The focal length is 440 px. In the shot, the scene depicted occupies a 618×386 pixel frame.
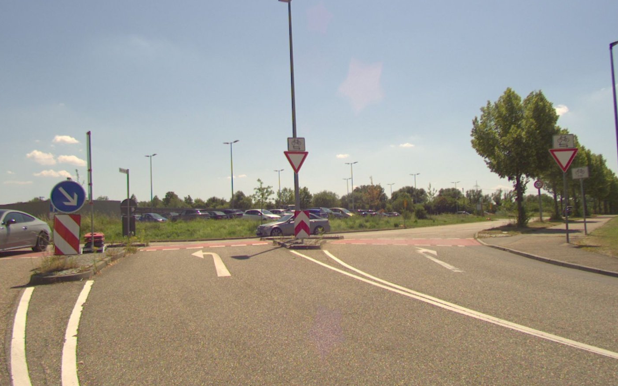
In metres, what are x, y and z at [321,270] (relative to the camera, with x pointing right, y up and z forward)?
(0.28, -1.74, 10.15)

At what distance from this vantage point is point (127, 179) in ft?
53.3

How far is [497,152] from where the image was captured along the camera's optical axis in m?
24.1

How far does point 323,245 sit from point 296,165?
2783mm

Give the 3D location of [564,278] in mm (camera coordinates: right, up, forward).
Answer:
(5679, -1834, 9985)

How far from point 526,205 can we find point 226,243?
1934cm

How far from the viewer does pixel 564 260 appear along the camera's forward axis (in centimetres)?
1312

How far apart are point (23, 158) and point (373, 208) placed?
3829cm

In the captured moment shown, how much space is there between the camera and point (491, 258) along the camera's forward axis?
14430 mm

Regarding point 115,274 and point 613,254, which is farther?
point 613,254

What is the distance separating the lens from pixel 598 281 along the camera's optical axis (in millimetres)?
9346

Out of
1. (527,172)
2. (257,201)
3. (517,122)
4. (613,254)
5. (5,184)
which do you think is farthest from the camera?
(257,201)

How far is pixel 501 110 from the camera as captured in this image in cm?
2506

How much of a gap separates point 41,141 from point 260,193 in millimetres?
26442

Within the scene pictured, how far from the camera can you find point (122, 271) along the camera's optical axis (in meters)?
10.5

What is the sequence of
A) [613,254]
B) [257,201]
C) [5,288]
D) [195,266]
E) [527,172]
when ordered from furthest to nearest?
[257,201], [527,172], [613,254], [195,266], [5,288]

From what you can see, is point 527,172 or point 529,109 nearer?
point 527,172

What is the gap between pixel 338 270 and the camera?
1055 centimetres

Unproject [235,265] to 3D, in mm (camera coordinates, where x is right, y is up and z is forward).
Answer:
(-1882, -1809, 11201)

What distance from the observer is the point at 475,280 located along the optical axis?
9686 millimetres

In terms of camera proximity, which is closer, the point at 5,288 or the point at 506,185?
the point at 5,288

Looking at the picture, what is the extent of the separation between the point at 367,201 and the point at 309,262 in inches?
1334

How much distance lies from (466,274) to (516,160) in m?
13.8
